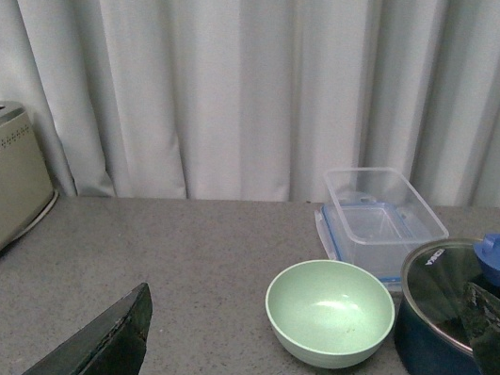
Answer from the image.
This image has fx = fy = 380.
Q1. sideways move needed to align with the green bowl at (x=330, y=311) in mm? Roughly is fine. Leave out the unit. Use signs: + is right.
A1. +65

Q2. How far is it, along the gripper's heading, from the fingertips to the green bowl at (x=330, y=311) in mm? Roughly is fine. Leave out the unit.
A2. 245

Q3. If I want the jaws centered on the green bowl at (x=330, y=311) vertically in the wrist view, how far up or down do I go in mm? Roughly is fine. Leave out the unit. Count down as positive.
A3. +256

